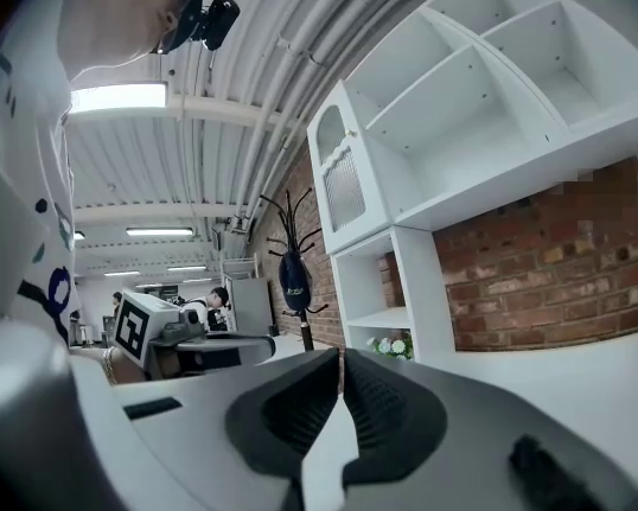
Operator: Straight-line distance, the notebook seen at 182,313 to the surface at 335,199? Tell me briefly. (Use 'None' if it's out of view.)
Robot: None
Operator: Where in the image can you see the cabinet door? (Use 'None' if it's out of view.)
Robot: 345,179
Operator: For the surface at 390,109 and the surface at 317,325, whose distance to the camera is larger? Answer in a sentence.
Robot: Looking at the surface at 390,109 and the surface at 317,325, the one further back is the surface at 317,325.
